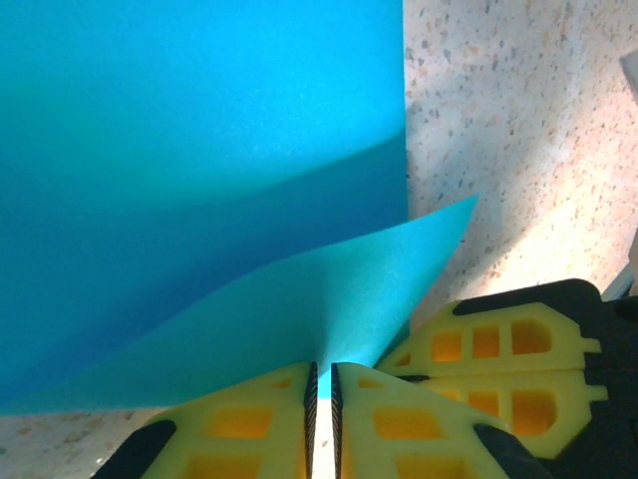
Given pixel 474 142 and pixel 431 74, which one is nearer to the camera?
pixel 431 74

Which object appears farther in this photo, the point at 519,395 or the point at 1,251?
the point at 519,395

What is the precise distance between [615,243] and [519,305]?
210 mm

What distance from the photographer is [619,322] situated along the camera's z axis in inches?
3.61

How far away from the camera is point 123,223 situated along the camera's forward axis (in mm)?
64

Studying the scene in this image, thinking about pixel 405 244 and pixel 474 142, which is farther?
pixel 474 142

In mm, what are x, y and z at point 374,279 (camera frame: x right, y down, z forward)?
(14, 10, 95)

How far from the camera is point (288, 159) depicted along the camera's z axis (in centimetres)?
7.9

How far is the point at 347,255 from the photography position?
8.9 centimetres

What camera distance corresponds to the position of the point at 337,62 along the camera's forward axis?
0.08m

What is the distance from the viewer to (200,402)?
69 mm

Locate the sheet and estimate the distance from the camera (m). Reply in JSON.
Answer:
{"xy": [198, 139], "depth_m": 0.067}

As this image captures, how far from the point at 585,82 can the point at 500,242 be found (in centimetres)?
7.4

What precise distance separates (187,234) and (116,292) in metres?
0.02

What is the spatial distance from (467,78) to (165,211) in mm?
90

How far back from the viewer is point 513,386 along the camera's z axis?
0.10m

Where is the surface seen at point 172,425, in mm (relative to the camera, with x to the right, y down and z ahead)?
(-24, 30, 62)

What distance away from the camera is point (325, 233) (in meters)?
0.09
